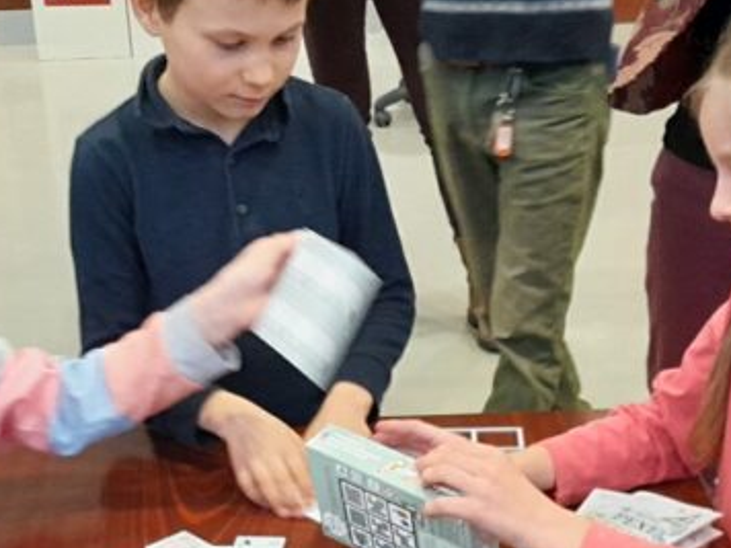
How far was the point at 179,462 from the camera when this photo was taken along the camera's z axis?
4.87 feet

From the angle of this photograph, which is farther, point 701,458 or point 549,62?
point 549,62

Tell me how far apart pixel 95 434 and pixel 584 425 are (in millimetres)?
524

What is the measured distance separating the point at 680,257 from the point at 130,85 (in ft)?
12.2

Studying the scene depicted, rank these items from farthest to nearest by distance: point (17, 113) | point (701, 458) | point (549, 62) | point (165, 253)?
point (17, 113), point (549, 62), point (165, 253), point (701, 458)

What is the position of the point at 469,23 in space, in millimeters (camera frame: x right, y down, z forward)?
(170, -408, 2235)

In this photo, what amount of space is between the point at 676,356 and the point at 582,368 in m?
1.25

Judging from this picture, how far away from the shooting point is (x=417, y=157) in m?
4.71

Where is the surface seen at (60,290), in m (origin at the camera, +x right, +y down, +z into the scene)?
(-0.82, 0.05, 3.77)

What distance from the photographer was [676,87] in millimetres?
2035

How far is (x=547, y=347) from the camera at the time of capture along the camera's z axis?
235 cm

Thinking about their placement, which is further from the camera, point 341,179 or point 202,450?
point 341,179

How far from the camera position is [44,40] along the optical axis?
18.8 feet

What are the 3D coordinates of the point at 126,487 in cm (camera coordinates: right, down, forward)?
(-25, 22, 143)

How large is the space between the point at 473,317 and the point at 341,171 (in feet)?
5.63

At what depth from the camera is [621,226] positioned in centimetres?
411

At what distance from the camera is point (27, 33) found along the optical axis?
19.8 ft

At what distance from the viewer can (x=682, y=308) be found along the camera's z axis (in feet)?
6.64

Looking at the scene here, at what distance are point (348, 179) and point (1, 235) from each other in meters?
2.58

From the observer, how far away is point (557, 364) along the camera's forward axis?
2359 millimetres

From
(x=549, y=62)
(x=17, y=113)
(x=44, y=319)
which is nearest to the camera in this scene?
(x=549, y=62)

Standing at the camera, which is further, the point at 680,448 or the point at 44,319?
the point at 44,319

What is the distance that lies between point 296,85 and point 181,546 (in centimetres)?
72
